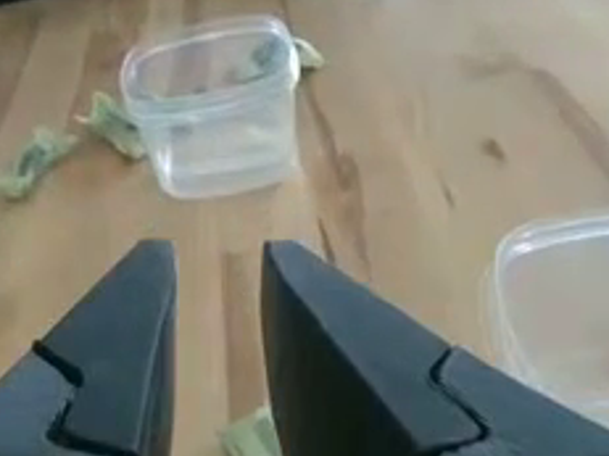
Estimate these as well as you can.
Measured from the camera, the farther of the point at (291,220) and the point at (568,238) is the point at (291,220).
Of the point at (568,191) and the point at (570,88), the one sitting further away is the point at (570,88).
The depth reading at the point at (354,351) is 80 millimetres.
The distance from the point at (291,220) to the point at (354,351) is 307 millimetres.
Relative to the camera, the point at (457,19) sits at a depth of 532 millimetres.
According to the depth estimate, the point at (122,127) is 477 millimetres from the camera.
